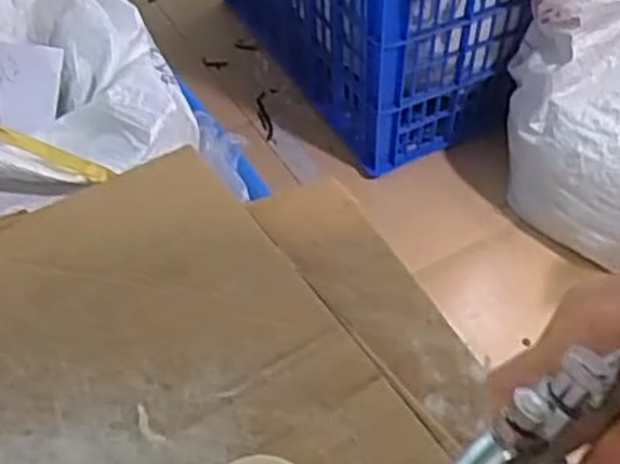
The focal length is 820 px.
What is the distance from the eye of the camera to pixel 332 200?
1.811 ft

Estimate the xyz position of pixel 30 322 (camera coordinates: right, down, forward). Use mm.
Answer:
(-151, 49, 458)

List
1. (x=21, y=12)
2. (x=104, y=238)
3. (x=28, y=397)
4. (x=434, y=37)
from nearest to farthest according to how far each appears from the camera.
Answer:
(x=28, y=397)
(x=104, y=238)
(x=21, y=12)
(x=434, y=37)

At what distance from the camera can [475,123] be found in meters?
1.572

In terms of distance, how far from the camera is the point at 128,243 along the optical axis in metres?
0.494

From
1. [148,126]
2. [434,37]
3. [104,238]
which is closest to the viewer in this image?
[104,238]

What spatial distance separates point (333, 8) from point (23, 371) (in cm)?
107.6

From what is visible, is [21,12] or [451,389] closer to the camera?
[451,389]

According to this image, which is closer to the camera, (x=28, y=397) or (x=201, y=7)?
(x=28, y=397)

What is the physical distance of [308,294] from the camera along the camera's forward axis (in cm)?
47.2

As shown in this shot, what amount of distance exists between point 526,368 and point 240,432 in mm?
178

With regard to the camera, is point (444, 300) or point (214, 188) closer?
point (214, 188)

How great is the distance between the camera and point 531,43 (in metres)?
1.396

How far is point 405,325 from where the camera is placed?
0.492m

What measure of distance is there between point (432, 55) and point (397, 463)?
42.18 inches

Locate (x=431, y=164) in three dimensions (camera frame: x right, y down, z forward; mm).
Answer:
(225, -125, 1501)

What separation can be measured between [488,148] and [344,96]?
0.300m

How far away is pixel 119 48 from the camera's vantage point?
69.0 centimetres

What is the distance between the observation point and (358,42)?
4.644 ft

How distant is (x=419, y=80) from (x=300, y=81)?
31.5cm

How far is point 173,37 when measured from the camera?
177.8 cm

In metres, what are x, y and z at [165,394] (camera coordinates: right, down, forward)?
(-0.073, 0.082, 0.427)

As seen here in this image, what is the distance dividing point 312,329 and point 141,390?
9.5cm
